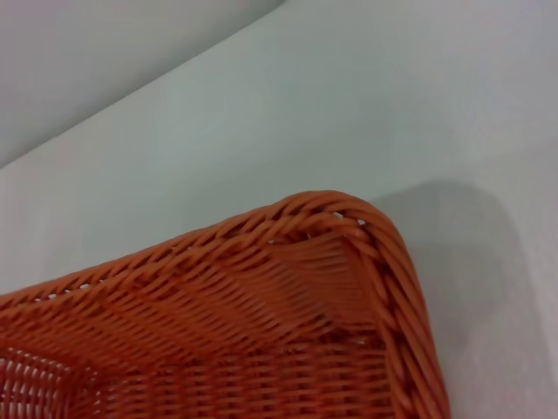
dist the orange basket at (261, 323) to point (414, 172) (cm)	11.1
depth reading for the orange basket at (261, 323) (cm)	26.8
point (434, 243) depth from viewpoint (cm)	25.7
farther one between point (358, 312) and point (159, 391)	point (159, 391)
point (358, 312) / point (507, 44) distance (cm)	15.4
